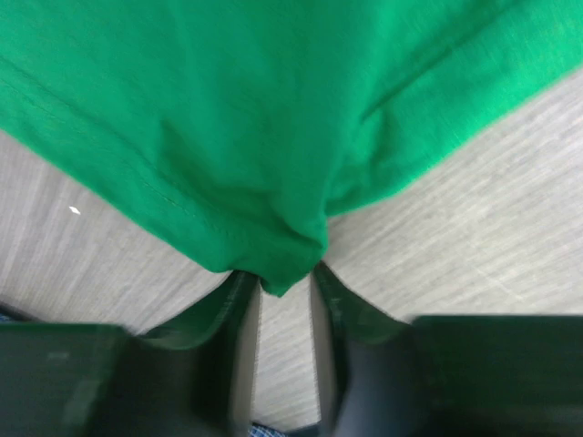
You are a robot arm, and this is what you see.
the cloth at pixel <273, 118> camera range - 107 mm
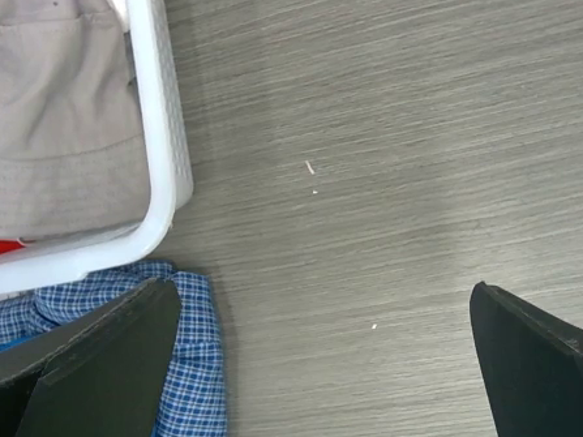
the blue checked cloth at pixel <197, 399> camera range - 339 mm
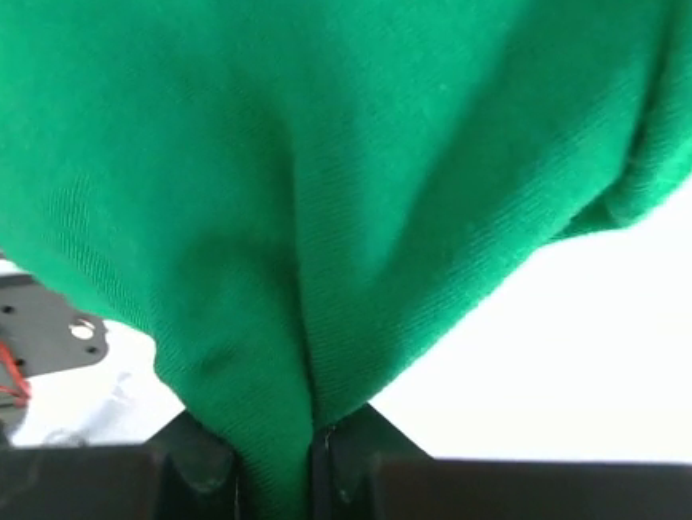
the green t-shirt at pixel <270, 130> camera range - 118 mm
